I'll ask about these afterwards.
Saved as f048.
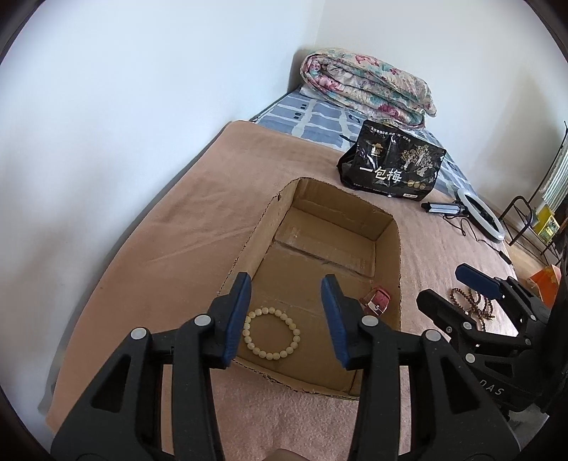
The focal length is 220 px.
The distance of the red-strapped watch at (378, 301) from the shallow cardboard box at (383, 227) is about 146 mm.
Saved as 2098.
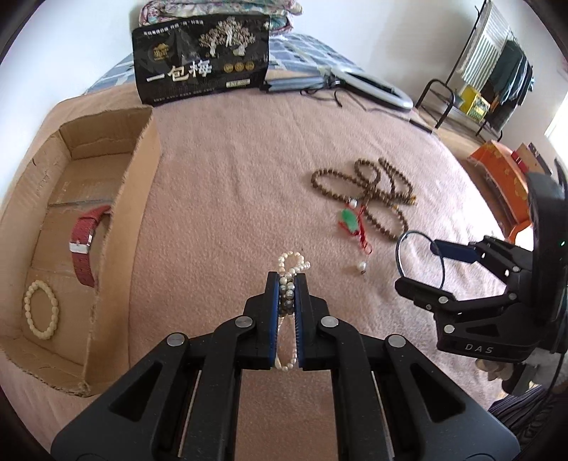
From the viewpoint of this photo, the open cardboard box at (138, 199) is 159 mm away.
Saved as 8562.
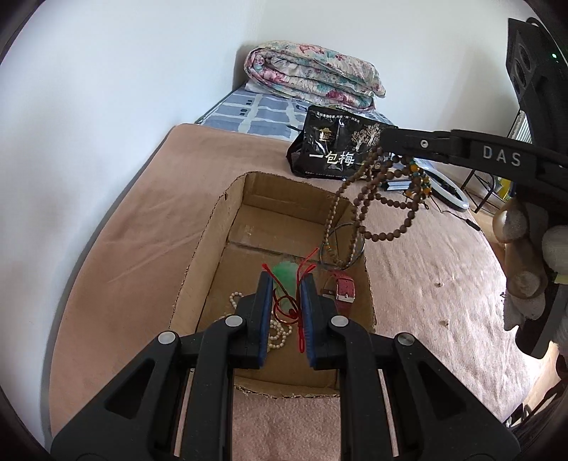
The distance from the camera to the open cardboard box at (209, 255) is 225 mm.
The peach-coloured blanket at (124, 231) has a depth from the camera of 249 mm.
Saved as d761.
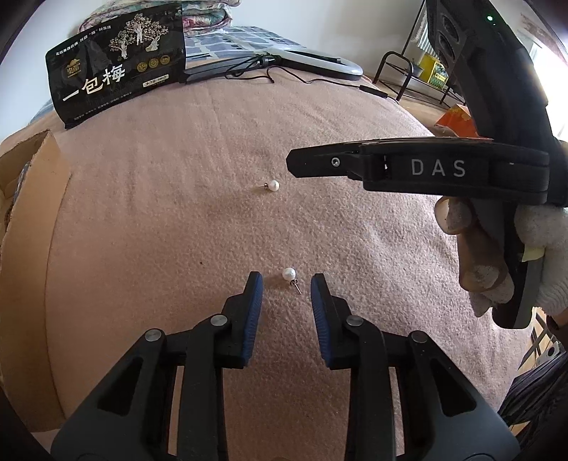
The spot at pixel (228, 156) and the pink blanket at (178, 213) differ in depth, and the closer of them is the pink blanket at (178, 213).
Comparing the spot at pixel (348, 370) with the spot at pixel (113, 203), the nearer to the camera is the spot at pixel (348, 370).
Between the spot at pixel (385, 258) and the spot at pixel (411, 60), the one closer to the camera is the spot at pixel (385, 258).
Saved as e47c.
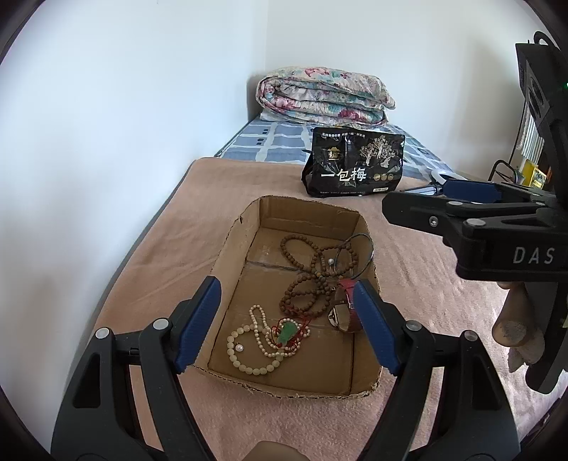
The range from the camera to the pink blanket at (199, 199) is 426 mm.
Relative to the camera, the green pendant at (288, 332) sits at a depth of 215 mm.
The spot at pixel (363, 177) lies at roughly 455 mm from the camera.
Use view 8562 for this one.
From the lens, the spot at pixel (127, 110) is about 258 mm away.
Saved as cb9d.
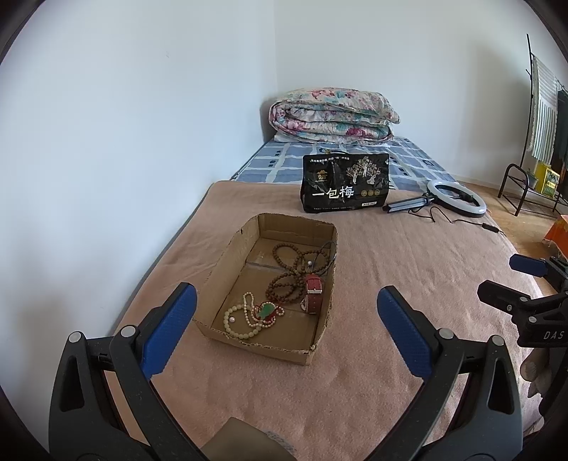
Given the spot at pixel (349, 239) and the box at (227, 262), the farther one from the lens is the spot at pixel (349, 239).
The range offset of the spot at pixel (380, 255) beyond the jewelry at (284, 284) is 63 mm.
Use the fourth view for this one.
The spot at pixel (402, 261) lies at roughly 163 mm from the camera.
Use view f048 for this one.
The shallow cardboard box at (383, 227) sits 315 mm from the camera.
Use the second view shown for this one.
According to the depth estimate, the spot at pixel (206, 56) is 265 mm from the camera.
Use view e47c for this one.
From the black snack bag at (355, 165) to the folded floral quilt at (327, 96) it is 747 mm.
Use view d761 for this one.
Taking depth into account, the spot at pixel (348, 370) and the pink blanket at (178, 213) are 160 mm apart.
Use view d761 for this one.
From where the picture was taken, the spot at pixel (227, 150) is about 197 mm away.
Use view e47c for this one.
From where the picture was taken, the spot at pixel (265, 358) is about 197 mm away.
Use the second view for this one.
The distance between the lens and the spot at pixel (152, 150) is 183 mm.
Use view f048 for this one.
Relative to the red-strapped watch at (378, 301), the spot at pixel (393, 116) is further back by 736 mm.
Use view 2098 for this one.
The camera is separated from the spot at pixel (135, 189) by 149 mm.
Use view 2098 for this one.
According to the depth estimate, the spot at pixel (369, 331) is 160 mm from the camera.
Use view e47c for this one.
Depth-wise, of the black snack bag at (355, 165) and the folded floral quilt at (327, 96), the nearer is the black snack bag.
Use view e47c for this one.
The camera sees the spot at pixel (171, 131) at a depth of 407 mm.
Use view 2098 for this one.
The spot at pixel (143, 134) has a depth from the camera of 147 mm.
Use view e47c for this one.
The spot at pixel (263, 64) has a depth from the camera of 1195 mm.
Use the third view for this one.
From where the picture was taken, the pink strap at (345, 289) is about 205 mm away.
